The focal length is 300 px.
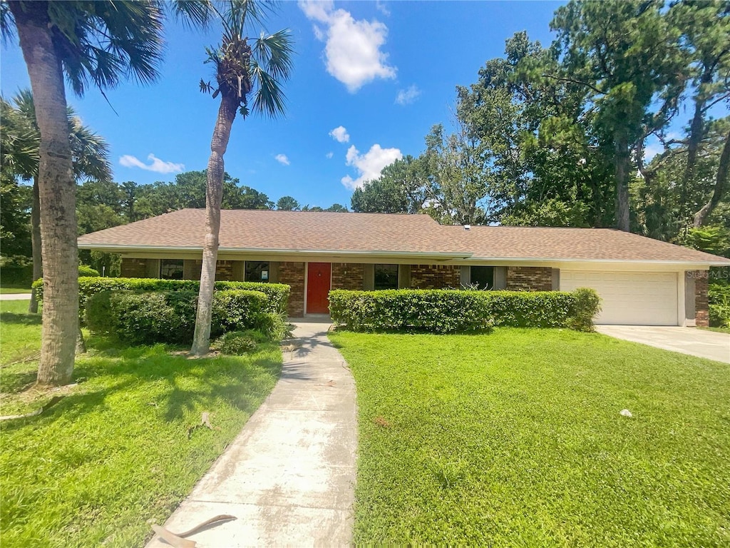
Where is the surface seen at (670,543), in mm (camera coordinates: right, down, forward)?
(2049, 1805, 2027)

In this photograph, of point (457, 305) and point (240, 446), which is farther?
point (457, 305)

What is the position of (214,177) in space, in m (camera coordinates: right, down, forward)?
(-3.06, -1.96, 6.13)

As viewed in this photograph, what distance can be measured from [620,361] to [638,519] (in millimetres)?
5432

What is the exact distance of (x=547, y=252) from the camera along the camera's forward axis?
12094mm

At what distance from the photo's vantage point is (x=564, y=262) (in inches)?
456

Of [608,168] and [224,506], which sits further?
[608,168]

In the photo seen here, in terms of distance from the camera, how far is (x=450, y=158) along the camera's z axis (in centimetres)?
2389

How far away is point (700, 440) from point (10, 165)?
52.2 ft

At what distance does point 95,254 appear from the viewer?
840 inches

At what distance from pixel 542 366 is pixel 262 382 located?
5219 mm

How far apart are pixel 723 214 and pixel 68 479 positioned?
2919cm

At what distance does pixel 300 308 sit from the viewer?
11930mm

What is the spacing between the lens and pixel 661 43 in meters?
16.3

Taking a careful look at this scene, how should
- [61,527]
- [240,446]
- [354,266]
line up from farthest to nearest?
[354,266], [240,446], [61,527]

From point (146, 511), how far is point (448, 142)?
2631 cm

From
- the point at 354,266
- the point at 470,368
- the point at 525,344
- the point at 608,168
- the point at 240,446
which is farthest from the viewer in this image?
the point at 608,168

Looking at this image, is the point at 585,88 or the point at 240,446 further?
the point at 585,88

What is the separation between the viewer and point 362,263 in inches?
464

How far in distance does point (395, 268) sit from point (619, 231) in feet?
40.9

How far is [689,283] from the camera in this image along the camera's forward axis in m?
11.6

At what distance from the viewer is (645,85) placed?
56.0ft

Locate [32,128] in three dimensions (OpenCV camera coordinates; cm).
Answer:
(-980, -428, 891)
